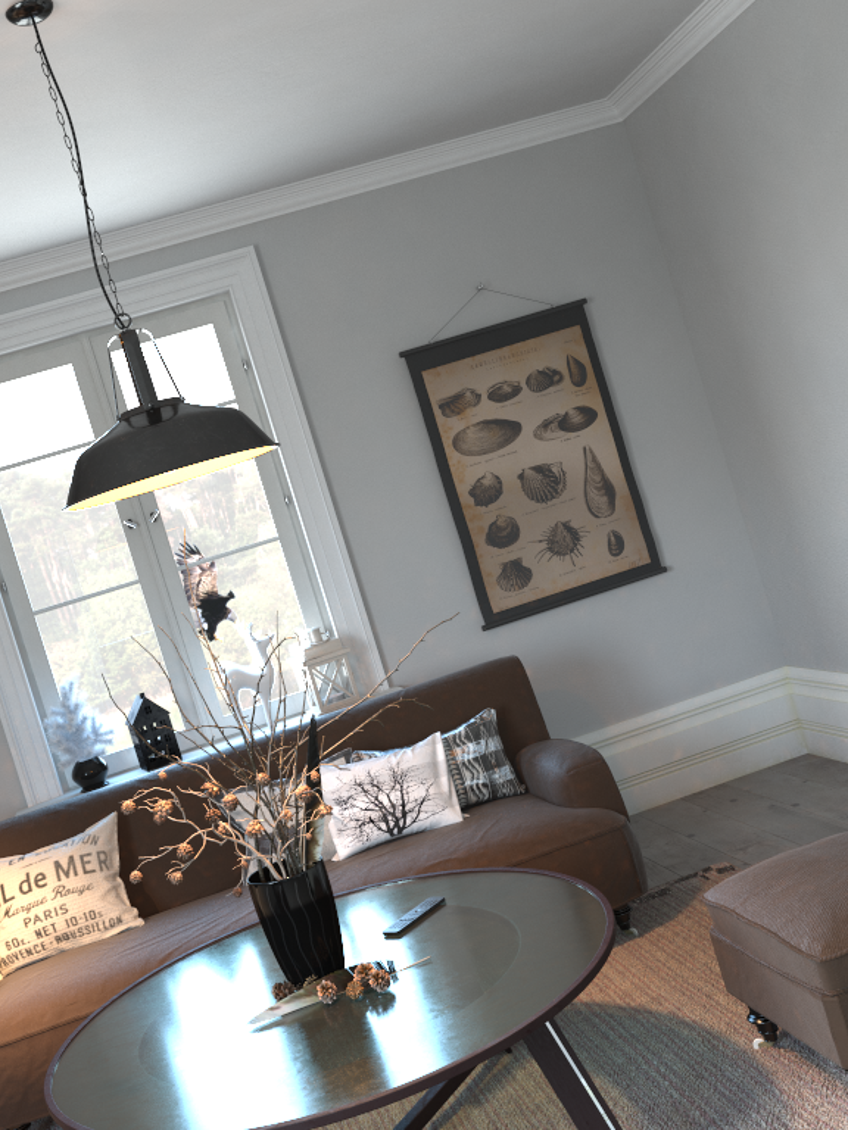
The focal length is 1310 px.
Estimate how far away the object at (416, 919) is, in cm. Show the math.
Edges: (385, 938), (442, 896)
True span ≈ 17.0 cm
Span in the image = √((442 - 385)² + (938 - 896)²) = 71 px
Depth = focal length · true span / span in the image = 1310 · 17.0 / 71 = 313.7 cm
